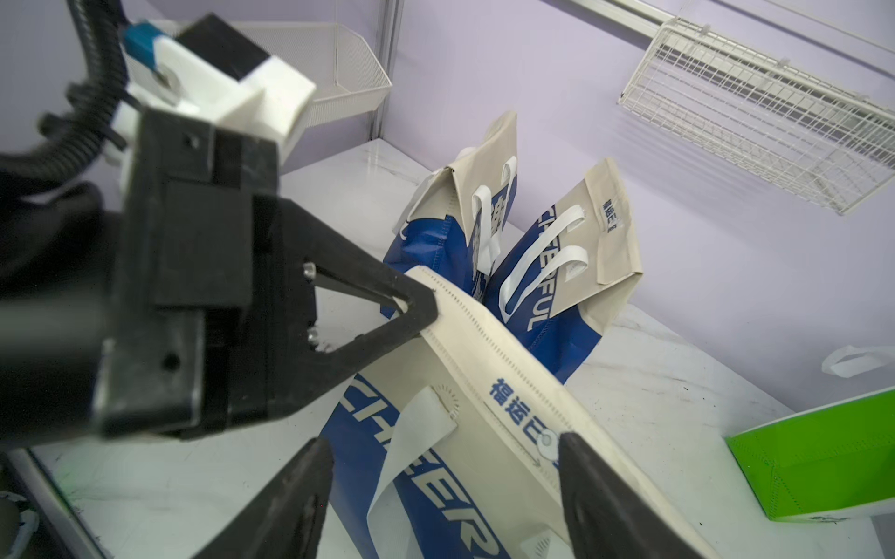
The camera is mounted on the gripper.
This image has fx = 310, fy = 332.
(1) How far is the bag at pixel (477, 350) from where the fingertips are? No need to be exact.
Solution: ~6 cm.
